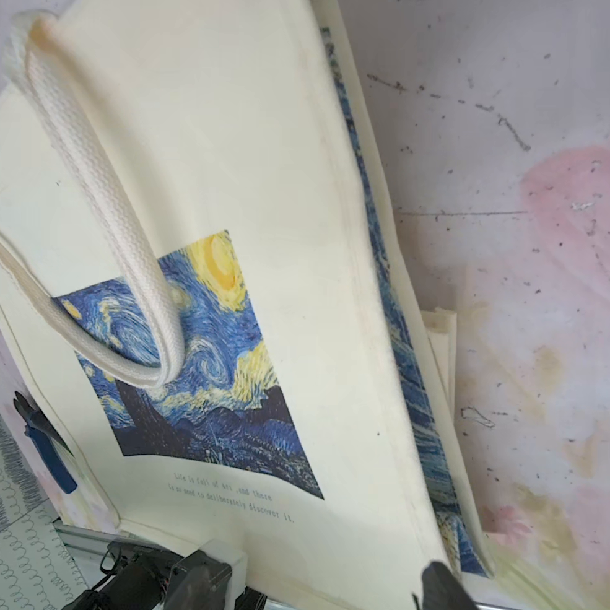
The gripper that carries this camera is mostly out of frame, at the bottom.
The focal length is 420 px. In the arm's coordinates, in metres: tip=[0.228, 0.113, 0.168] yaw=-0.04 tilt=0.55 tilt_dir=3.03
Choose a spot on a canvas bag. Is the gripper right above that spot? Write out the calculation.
Canvas bag: at (291, 451)
Going straight down, the gripper lands at: (473, 343)
Gap right in the picture ≈ -0.075 m
Gap up in the picture ≈ -0.056 m
Picture right, in the arm's axes = (cos(yaw), sin(yaw)) = (cos(-0.04), sin(-0.04)) = (0.999, -0.040)
Picture up, in the arm's axes = (-sin(yaw), cos(yaw)) = (0.040, 0.999)
Move = gap right · picture right + gap up · picture up = -0.075 · (0.999, -0.040) + (-0.056) · (0.040, 0.999) = (-0.077, -0.053) m
Goal = tip + move = (0.228, 0.113) + (-0.077, -0.053) = (0.151, 0.060) m
Length of the move = √((-0.077)² + (-0.053)²) = 0.093 m
Lined up (within 0.02 m)? 0.093 ≥ 0.02, so no
